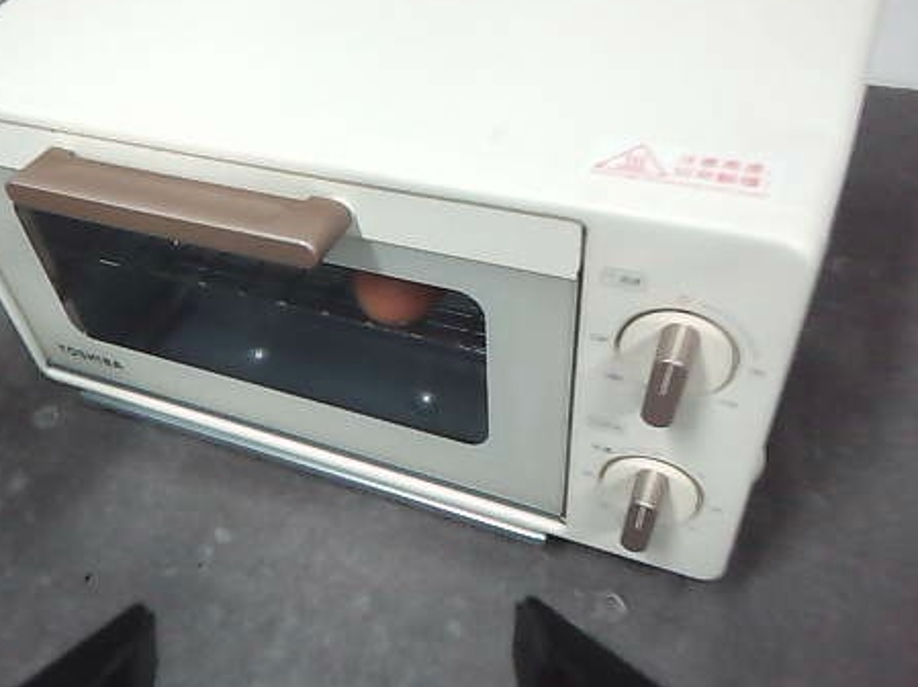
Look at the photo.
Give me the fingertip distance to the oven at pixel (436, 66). roughly 26.5 centimetres
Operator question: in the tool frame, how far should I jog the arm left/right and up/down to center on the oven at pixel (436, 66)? 3.9 centimetres right and 6.7 centimetres up
